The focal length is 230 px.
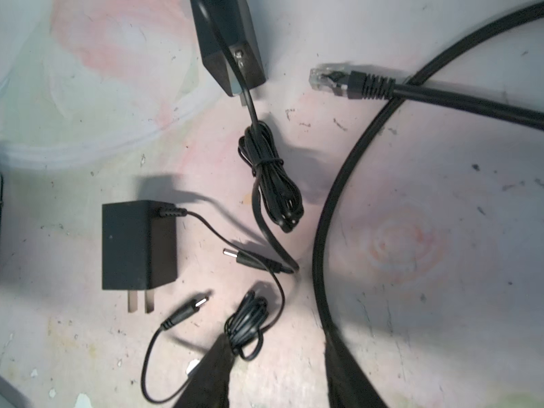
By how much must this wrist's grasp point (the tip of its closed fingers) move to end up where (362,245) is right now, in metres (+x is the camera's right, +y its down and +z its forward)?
(0.049, -0.033, 0.032)

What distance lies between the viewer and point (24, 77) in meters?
0.208

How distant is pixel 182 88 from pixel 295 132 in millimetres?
87

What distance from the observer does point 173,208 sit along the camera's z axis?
5.85 inches

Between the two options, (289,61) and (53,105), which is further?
(53,105)

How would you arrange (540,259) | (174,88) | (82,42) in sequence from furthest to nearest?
(82,42), (174,88), (540,259)

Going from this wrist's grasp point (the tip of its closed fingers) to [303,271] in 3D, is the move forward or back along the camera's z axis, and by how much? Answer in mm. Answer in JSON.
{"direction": "forward", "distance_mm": 39}

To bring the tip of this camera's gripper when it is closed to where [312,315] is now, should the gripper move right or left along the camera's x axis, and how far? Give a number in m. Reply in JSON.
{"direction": "right", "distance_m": 0.023}

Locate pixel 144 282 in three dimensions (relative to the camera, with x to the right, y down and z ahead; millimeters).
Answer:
(-73, 42, 130)

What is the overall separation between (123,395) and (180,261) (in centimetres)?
9.9

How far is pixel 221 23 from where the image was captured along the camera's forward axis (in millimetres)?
116

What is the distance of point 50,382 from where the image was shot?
175 millimetres

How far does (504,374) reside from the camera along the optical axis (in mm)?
103

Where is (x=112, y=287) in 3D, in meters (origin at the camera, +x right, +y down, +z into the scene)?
(-0.094, 0.046, 0.134)

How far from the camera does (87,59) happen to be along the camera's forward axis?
0.190 metres

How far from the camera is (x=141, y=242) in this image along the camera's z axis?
0.429 ft

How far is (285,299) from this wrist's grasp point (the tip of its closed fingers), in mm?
41

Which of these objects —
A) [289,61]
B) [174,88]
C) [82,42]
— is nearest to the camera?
[289,61]

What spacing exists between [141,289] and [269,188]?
0.300ft

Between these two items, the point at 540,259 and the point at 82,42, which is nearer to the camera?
the point at 540,259

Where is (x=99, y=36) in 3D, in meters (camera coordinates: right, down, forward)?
(-0.136, -0.124, 0.188)

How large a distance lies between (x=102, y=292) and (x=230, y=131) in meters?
0.145

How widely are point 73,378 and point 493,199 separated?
0.957 ft

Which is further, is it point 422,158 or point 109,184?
point 109,184

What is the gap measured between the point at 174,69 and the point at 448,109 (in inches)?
6.78

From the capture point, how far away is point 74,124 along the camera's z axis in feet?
0.617

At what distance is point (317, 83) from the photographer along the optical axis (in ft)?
0.443
